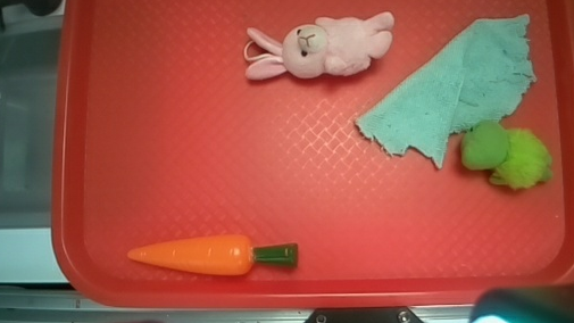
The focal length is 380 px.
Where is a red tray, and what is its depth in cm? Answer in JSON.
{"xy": [331, 290], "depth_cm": 27.5}
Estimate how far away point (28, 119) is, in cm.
28.6
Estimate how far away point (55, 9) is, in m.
0.290
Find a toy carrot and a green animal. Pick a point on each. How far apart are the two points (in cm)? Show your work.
Toy carrot: at (211, 256), depth ≈ 26.3 cm
Green animal: at (506, 156), depth ≈ 26.1 cm
Difference in the image plane ≈ 21.9 cm
Depth difference = 26.3 - 26.1 = 0.2 cm
Distance = √(difference in the image plane² + depth difference²) = √(21.9² + 0.2²) = 21.9 cm
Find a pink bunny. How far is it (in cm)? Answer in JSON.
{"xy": [318, 48], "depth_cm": 26.1}
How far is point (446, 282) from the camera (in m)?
0.282
